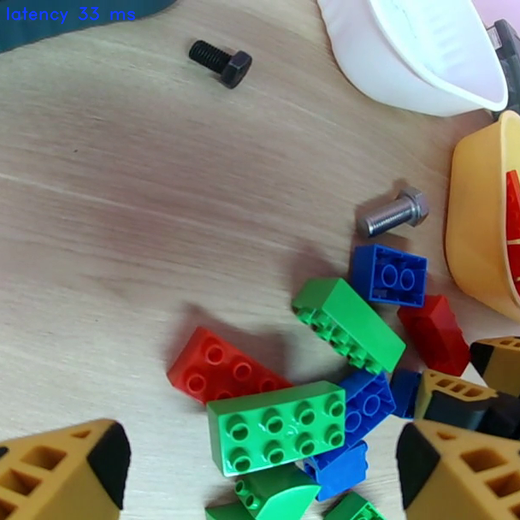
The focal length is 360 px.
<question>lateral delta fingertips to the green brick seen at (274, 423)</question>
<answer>right by 0.4 cm</answer>
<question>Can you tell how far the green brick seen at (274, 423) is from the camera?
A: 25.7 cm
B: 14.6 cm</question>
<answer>B: 14.6 cm</answer>
